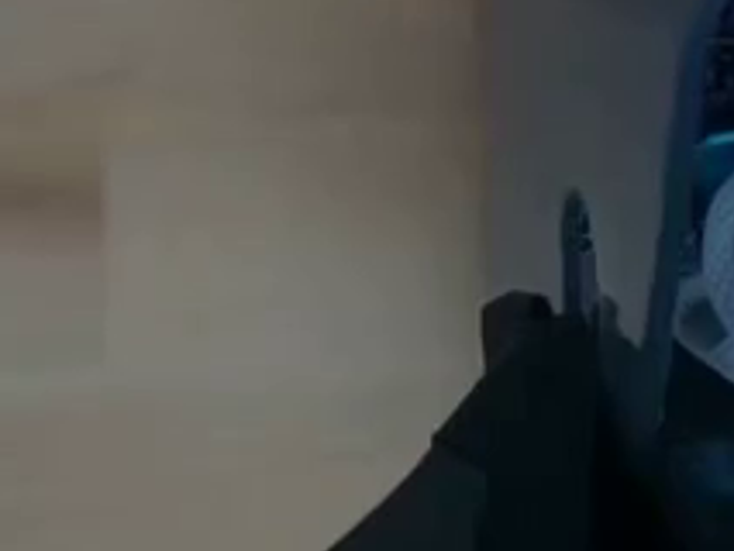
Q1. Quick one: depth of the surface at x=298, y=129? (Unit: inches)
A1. ~7.4 in.

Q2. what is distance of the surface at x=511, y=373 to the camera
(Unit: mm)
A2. ~87 mm.

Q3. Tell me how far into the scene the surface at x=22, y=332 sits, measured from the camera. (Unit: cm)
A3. ~19.7 cm.

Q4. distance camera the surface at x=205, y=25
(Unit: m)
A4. ~0.182 m.

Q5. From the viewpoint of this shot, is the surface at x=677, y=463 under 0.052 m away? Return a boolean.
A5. False

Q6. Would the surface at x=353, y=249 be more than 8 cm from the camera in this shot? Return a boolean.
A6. True

